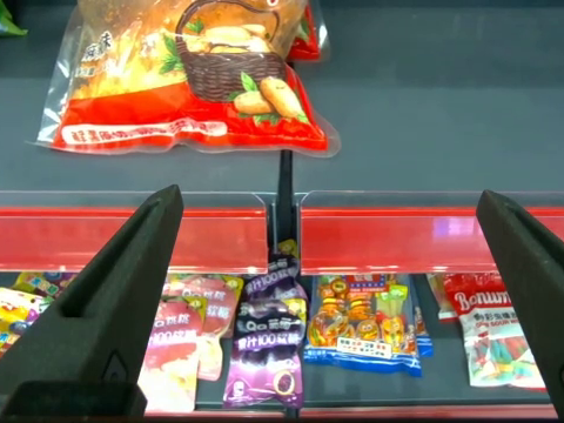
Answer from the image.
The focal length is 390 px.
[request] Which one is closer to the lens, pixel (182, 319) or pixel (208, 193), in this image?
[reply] Pixel (208, 193), it seems.
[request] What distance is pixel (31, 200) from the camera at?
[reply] The camera is 23.5 centimetres from pixel (31, 200).
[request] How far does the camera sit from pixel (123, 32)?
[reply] It's roughly 25.1 centimetres from the lens.
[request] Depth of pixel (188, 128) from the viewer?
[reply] Roughly 25.2 centimetres.
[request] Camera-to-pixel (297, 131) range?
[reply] Roughly 24.7 centimetres.
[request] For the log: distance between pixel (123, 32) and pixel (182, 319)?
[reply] approx 43.2 centimetres
